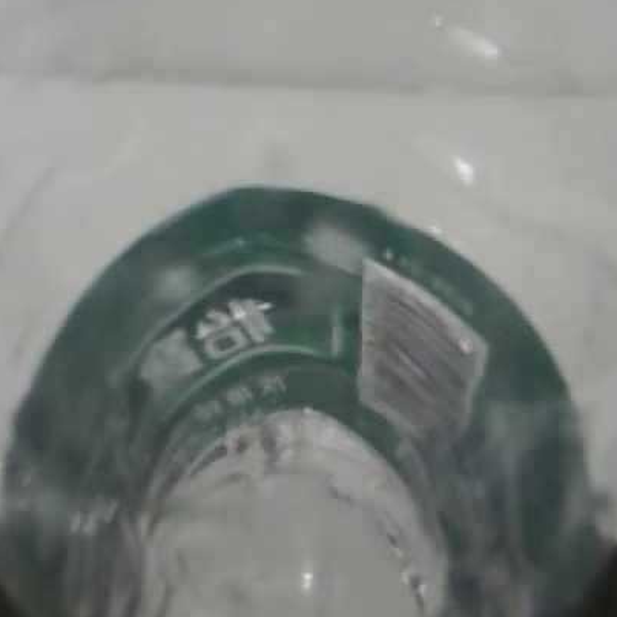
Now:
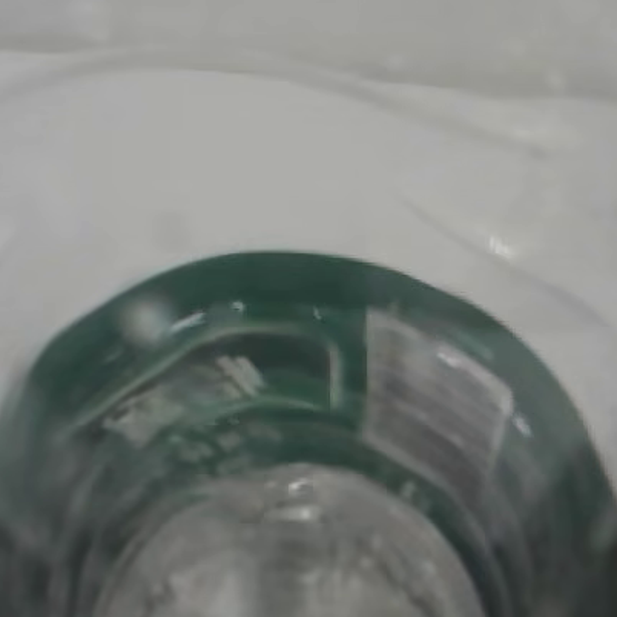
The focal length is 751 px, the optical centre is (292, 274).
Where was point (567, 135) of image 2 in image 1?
[512, 142]
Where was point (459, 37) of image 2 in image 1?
[425, 55]
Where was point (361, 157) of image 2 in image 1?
[347, 172]
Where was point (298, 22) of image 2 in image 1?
[290, 48]
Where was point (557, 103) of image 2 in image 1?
[507, 110]
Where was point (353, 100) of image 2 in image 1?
[339, 117]
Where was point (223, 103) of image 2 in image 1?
[233, 126]
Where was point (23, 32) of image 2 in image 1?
[58, 64]
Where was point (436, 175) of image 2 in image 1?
[407, 186]
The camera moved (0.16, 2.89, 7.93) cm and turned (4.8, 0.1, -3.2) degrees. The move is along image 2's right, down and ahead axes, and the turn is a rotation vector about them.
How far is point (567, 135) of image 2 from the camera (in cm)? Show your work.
In image 1: (512, 142)
Lens distortion: small
With the camera's turn undone = (512, 142) rotated by (-4.8, -0.1, 3.2) degrees = (514, 218)
Parallax in y = 218 − 135 = 83 px
Pixels from centre = 218 − 274 = -56 px
Depth = (focal length × move down − pixels from centre × move ahead) ÷ parallax = (751 × 2.89 − (-56) × 7.93) ÷ 83 = (2170.39 − (-444.08)) ÷ 83 = 2614.47 ÷ 83 = 31.5 cm
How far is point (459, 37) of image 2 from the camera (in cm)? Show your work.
In image 1: (425, 55)
Lens distortion: small
With the camera's turn undone = (425, 55) rotated by (-4.8, -0.1, 3.2) degrees = (431, 129)
Parallax in y = 129 − 37 = 92 px
Pixels from centre = 129 − 274 = -145 px
Depth = (focal length × move down − pixels from centre × move ahead) ÷ parallax = (751 × 2.89 − (-145) × 7.93) ÷ 92 = (2170.39 − (-1149.85)) ÷ 92 = 3320.24 ÷ 92 = 36.1 cm
